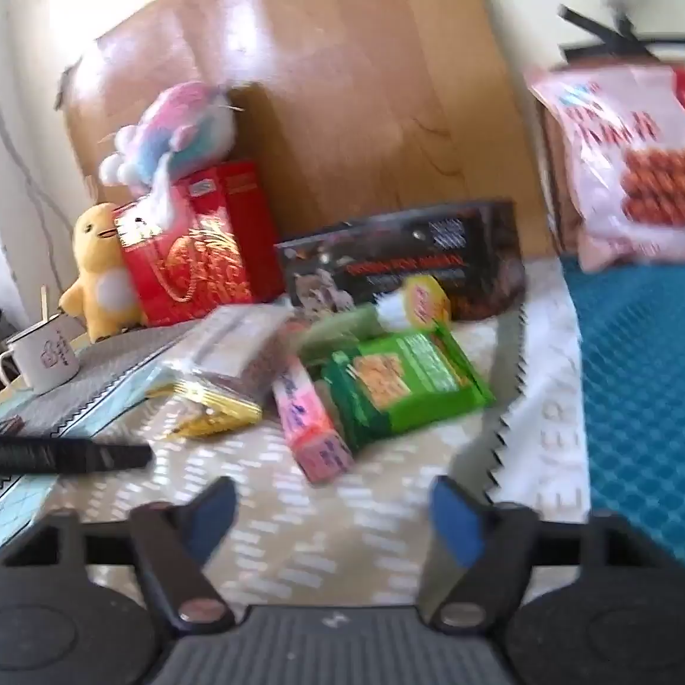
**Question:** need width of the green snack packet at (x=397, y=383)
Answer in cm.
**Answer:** 7.4 cm.

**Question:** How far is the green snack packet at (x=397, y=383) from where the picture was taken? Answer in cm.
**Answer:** 22.3 cm.

